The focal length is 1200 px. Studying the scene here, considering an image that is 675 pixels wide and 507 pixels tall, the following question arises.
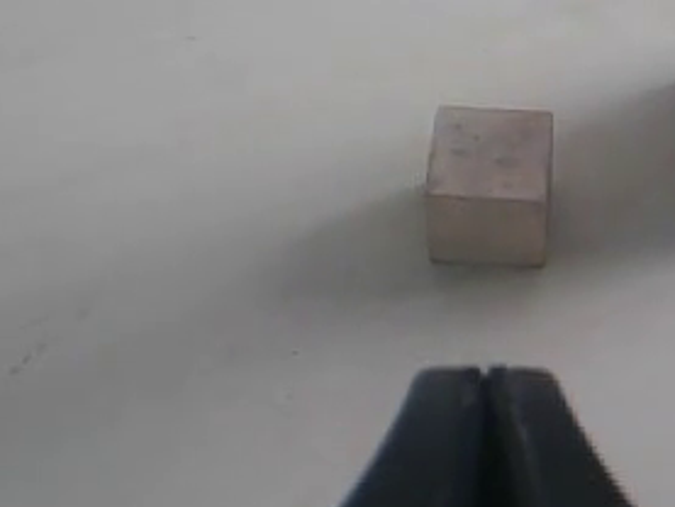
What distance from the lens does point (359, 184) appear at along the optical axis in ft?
1.443

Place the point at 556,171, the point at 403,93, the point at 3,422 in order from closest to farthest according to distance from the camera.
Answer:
the point at 3,422 < the point at 556,171 < the point at 403,93

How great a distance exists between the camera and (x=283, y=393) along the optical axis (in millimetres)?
394

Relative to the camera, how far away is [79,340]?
417 millimetres

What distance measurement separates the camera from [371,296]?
41.1 centimetres

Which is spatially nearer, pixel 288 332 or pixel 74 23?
pixel 288 332

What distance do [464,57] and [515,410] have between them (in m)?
0.378

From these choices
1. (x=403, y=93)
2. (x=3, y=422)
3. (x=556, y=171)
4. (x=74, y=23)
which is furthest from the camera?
(x=74, y=23)

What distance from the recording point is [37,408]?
0.404 m

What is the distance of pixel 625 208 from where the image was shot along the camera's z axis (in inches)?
16.47

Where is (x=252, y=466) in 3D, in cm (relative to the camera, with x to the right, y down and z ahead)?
(-2.5, 6.5, 38.2)

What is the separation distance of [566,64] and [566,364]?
134 mm

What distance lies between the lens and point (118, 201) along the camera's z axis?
0.449m

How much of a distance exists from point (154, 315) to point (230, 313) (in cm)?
2.5

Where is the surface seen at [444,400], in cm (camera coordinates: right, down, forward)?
(1.0, 1.3, 10.7)

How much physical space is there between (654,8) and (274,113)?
16.0 cm

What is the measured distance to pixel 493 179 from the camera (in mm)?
385

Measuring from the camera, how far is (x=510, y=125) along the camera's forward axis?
0.397m

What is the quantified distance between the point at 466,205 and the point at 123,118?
0.155 m

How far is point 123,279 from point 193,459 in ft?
0.247

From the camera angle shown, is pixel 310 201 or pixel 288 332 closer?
pixel 288 332

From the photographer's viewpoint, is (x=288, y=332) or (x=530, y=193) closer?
(x=530, y=193)

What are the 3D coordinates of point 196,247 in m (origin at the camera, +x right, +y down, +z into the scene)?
(-0.049, -0.003, 0.432)
